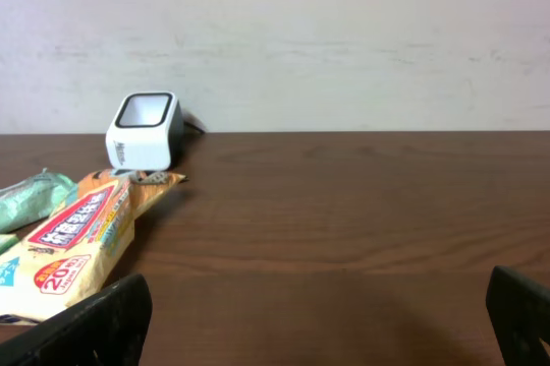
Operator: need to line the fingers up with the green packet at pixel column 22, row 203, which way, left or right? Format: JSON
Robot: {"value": "left"}
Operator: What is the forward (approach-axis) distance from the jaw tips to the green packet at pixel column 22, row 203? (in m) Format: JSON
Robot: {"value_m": 0.25}
